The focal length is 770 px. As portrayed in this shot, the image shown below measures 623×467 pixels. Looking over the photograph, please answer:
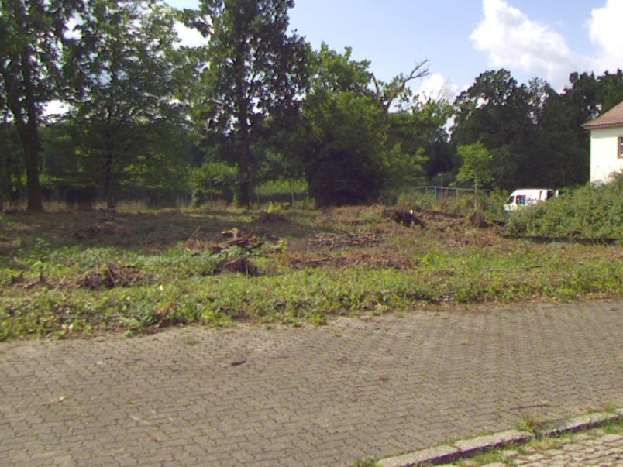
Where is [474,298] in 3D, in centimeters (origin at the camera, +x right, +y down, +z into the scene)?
(240, 92, 1154)

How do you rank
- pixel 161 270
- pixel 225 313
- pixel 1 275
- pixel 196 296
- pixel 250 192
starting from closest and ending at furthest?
pixel 225 313 → pixel 196 296 → pixel 1 275 → pixel 161 270 → pixel 250 192

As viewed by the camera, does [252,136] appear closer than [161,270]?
No

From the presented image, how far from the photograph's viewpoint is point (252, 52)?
65.5 metres

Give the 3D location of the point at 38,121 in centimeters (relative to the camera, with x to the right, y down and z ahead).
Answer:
(-1538, -608, 4250)

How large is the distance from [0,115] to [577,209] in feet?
109

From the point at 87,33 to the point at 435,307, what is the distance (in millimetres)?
48631

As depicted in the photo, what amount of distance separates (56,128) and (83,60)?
14.8 ft

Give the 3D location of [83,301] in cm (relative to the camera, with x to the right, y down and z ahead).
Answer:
(-269, 77, 900)

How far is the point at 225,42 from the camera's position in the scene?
202ft

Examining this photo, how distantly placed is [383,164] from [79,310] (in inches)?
2351

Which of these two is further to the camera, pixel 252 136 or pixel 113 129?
pixel 252 136

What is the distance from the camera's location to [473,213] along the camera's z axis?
1671 inches

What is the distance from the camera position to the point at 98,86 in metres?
46.9

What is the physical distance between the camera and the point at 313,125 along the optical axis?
220 feet

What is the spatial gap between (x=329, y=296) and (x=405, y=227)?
23081 millimetres

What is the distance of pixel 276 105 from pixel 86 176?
2172 cm

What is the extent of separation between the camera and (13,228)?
2913 cm

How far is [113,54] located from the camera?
46.5m

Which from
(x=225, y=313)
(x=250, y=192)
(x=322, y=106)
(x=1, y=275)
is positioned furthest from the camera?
(x=250, y=192)

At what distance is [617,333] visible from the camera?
911 cm

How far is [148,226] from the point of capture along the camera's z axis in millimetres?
31583

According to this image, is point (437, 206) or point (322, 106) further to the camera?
point (322, 106)
